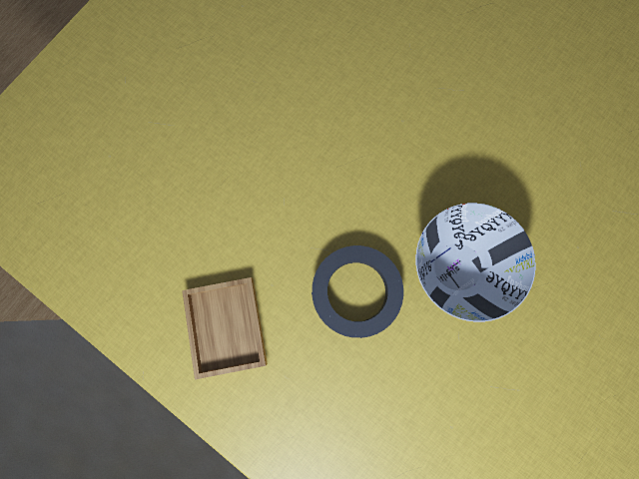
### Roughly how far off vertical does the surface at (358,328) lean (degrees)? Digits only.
90

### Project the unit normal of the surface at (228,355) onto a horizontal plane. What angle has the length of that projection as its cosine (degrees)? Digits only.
90

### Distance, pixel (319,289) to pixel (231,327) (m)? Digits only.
0.12

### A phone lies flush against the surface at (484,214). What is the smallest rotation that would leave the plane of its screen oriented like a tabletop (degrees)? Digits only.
68

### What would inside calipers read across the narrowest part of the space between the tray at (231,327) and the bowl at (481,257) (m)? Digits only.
0.20

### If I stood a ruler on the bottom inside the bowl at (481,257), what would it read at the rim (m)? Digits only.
0.07

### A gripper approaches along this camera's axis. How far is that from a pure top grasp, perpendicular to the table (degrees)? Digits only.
9

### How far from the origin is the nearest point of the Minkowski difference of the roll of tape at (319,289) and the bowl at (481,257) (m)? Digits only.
0.03

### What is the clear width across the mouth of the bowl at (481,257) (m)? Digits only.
0.14

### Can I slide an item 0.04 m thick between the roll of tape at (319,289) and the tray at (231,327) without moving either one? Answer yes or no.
yes

